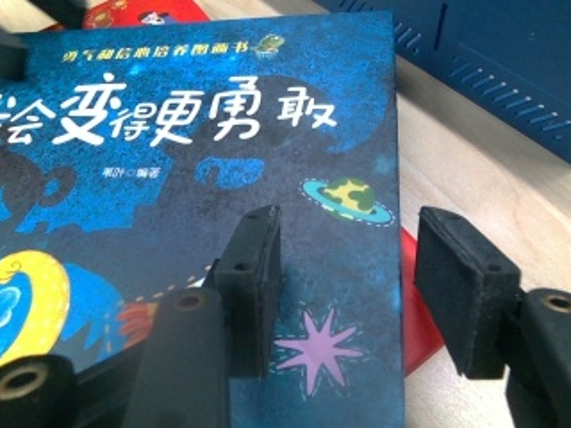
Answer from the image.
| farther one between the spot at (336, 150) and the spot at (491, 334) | the spot at (336, 150) |
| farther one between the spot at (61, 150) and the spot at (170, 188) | the spot at (61, 150) |
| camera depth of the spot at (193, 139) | 14 centimeters |
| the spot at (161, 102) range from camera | 16 centimeters |
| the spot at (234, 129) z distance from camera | 14 centimeters |
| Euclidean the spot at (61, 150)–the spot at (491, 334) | 15 centimeters |
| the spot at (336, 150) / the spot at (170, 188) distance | 5 centimeters |
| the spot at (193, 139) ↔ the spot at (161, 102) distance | 3 centimeters |
